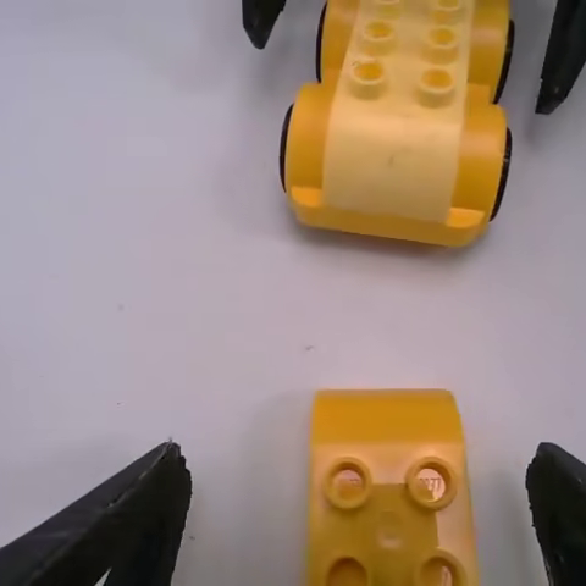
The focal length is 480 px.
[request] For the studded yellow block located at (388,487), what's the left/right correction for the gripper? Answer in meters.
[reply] right by 0.006 meters
